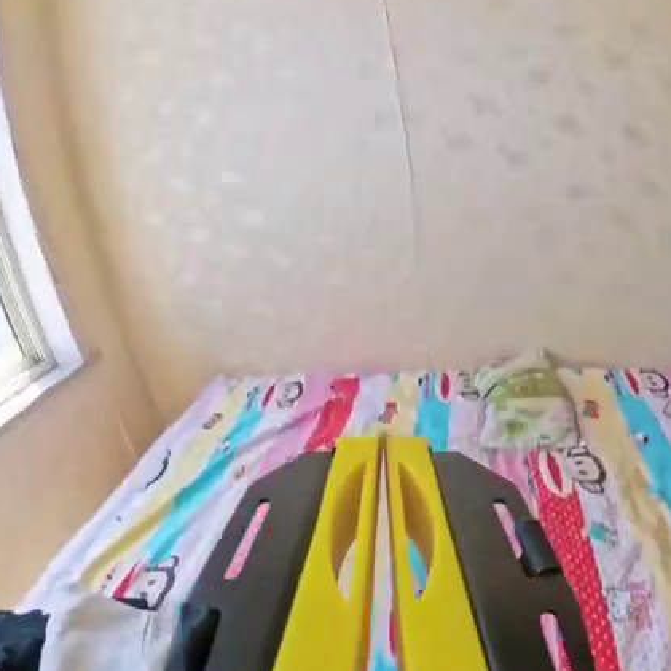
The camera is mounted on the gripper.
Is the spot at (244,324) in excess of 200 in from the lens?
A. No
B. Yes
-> A
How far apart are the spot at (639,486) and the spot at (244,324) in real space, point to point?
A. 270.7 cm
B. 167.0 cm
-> B
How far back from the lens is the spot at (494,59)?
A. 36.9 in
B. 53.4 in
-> B
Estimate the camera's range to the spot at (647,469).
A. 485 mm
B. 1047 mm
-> B
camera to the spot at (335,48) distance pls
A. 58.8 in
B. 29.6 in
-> A
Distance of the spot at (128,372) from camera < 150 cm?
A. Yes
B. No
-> B
